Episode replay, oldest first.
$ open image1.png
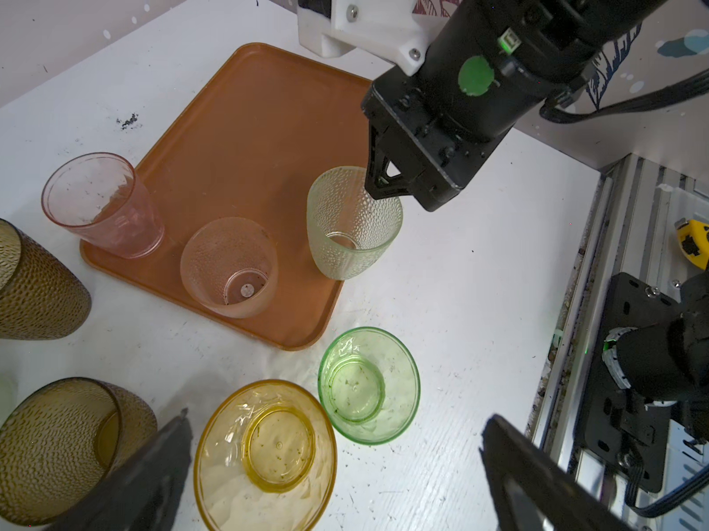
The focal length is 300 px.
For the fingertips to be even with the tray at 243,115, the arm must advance 15 inches.
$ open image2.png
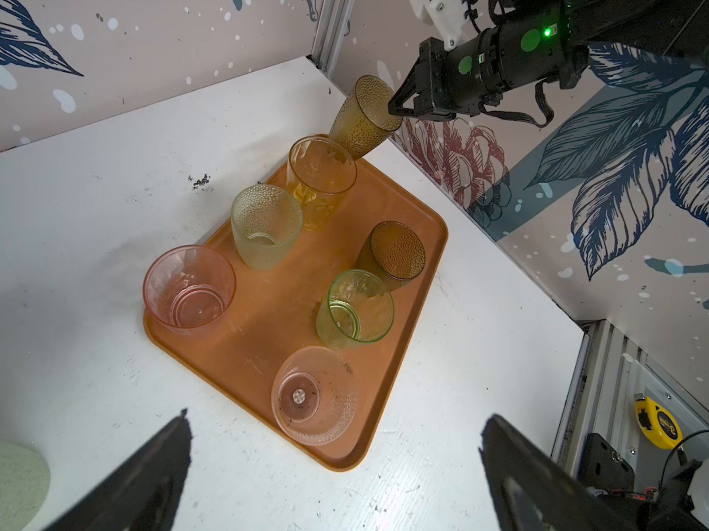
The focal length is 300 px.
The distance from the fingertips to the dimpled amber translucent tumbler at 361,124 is 14 inches.
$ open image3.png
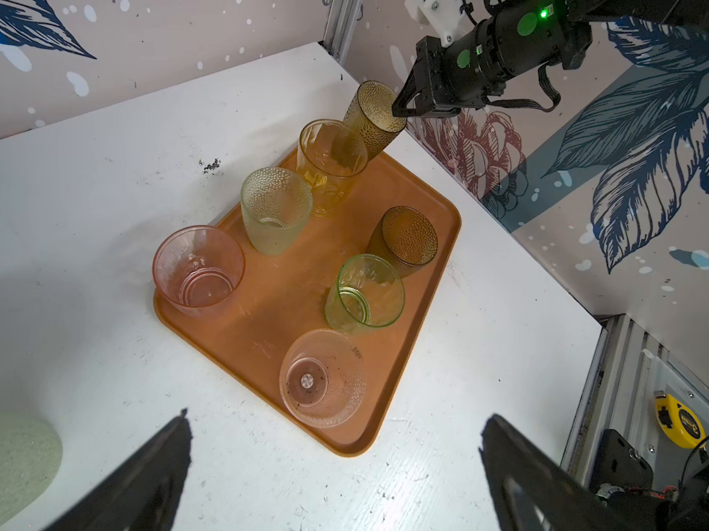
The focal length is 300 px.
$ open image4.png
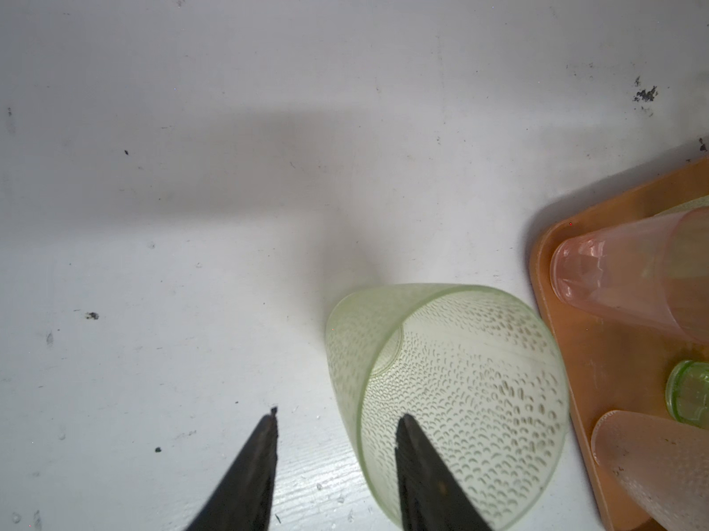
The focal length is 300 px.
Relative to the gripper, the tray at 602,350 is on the right.
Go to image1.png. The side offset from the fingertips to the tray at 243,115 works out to 5 inches to the left.
